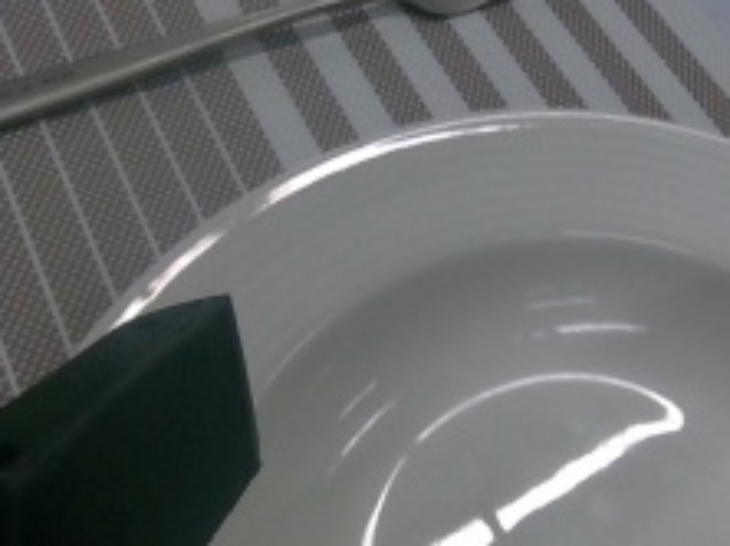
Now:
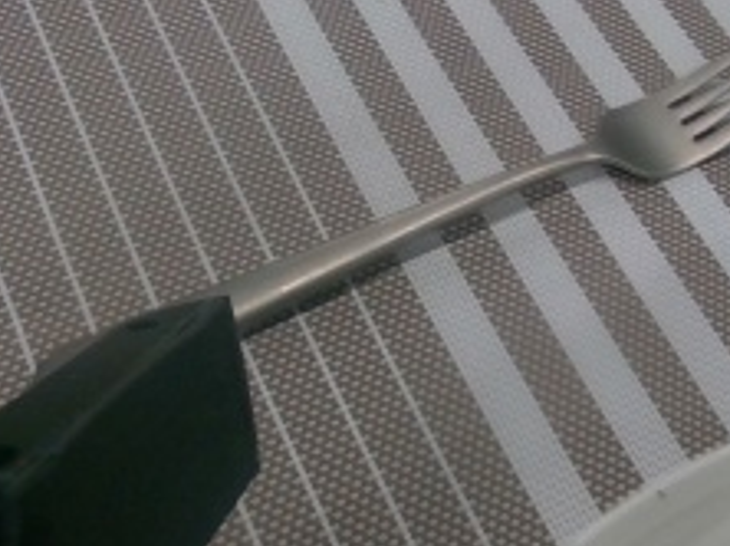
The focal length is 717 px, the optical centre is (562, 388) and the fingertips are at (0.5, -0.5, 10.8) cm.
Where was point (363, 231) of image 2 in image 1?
[198, 31]
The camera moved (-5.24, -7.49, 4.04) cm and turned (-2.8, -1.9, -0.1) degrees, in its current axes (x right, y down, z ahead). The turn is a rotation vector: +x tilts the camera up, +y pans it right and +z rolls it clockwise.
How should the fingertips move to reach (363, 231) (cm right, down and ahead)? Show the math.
Same point in image 1: (198, 31)
Lens distortion: small
Without the rotation = (198, 31) rotated by (2.8, 1.9, 0.1) degrees = (219, -8)
Parallax in y = -8 - 231 = -239 px
Pixels from centre = -8 - 388 = -396 px
Depth = (focal length · move down - pixels from centre · move ahead) / parallax = (717 · (-7.49) - (-396) · 4.04) / (-239) = (-5370.33 - (-1599.84)) / (-239) = -3770.49 / (-239) = 15.8 cm
Right of the camera = (x - centre x) · depth / focal length = (363 - 562) · 15.8 / 717 = -4.4 cm
Down from the camera = (y - centre y) · depth / focal length = (231 - 388) · 15.8 / 717 = -3.5 cm
Offset = (right, down, depth) - fingertips = (-4.4, -3.5, 15.8) - (0.5, -0.5, 10.8) = (-4.9, -3.0, 5.0) cm
Between the fingers? no
